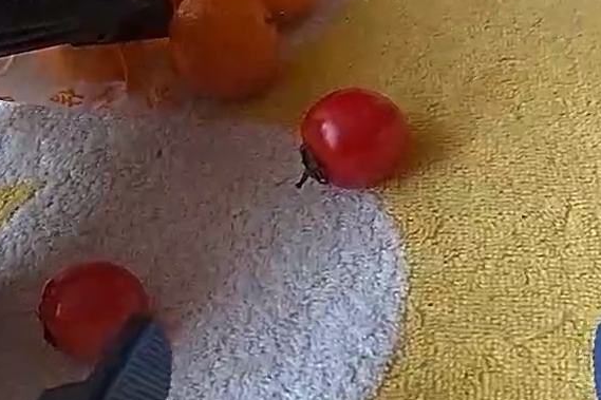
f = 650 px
By my estimate, the small red tomato at (x=351, y=133) is 17 cm from the camera.
To fit around the small red tomato at (x=351, y=133), the fingers should spread 3 cm.
